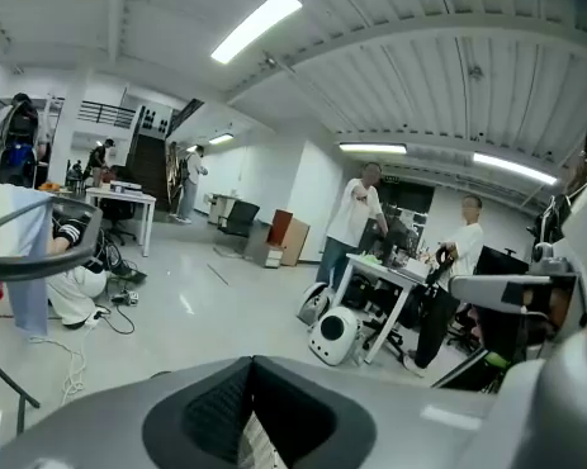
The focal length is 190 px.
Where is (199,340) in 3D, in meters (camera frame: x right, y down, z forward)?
(-0.595, 0.690, 1.021)

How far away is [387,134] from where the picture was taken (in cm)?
331.9

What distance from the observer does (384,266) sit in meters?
1.578

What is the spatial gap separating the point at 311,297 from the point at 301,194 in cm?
247.3

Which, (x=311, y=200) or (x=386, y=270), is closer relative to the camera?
(x=386, y=270)

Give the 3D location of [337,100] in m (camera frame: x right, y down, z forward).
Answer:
(0.767, -2.119, 2.846)

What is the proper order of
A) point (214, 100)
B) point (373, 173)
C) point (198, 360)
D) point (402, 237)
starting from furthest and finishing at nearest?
point (214, 100)
point (402, 237)
point (373, 173)
point (198, 360)

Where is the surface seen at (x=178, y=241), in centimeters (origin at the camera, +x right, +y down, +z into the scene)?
(-209.0, 8.2, 308.6)

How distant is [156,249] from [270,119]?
3.475m

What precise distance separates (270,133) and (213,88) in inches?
64.07

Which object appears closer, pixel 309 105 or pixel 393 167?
pixel 309 105

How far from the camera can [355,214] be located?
7.103ft

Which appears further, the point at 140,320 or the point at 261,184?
the point at 261,184

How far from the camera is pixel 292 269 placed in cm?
363.3

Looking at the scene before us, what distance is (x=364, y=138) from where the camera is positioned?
361.8 centimetres

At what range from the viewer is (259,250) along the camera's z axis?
3328mm

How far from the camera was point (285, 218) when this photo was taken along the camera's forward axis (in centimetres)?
354.9

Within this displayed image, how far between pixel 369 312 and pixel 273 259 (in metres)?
1.723

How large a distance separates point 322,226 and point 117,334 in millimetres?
4289

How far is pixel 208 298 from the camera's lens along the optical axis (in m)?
1.584

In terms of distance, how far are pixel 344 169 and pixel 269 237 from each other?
2.542 meters

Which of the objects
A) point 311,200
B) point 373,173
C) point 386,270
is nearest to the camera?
point 386,270

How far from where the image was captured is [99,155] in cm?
312.3
